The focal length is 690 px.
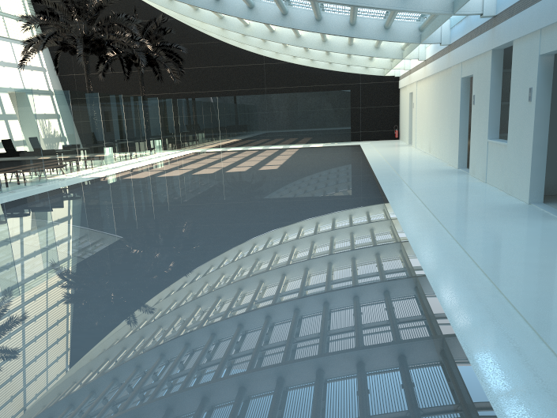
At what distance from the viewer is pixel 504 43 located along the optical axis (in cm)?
1361

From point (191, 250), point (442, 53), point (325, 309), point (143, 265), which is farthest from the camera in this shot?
point (442, 53)

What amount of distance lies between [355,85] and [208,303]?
112 feet

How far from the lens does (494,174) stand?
14.3 metres

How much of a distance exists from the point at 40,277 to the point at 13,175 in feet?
40.0

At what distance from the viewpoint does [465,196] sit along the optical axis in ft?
42.7

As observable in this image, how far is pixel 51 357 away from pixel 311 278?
118 inches

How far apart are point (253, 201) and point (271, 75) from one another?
26357mm

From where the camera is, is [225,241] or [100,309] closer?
[100,309]

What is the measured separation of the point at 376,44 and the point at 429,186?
466 inches

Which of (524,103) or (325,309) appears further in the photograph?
(524,103)

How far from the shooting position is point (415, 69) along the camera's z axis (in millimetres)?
30524

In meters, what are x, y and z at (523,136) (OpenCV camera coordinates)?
(4.12, -1.19, 12.07)

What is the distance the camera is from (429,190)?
1433cm

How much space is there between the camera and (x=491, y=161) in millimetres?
14664

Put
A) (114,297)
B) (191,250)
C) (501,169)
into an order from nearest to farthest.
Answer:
(114,297) < (191,250) < (501,169)

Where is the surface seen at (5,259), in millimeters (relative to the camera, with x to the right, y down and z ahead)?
(-3571, 659, 9108)

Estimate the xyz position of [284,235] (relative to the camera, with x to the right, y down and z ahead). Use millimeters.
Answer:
(79, 373, 9970)

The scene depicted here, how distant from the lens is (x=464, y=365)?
14.5ft

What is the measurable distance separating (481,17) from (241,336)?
37.2ft

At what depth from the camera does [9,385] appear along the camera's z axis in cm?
445

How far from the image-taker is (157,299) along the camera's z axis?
6610 mm

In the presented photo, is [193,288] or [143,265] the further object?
[143,265]
